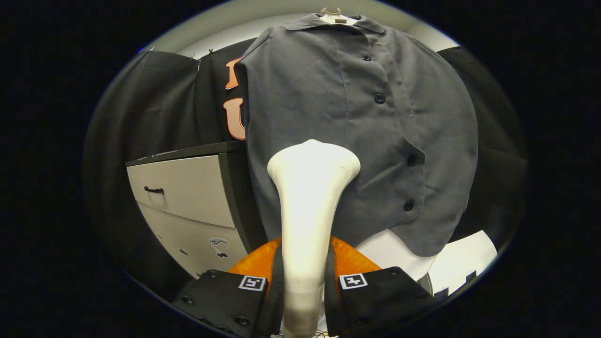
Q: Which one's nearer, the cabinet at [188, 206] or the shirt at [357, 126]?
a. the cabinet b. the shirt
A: b
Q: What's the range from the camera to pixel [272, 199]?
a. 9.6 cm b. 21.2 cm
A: b
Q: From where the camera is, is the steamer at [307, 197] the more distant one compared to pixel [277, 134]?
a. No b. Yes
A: a
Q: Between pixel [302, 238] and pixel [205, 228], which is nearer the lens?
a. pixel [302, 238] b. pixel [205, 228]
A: a
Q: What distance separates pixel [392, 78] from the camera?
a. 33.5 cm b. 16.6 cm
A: b
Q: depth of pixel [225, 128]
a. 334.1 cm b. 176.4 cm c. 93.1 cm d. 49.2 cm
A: c
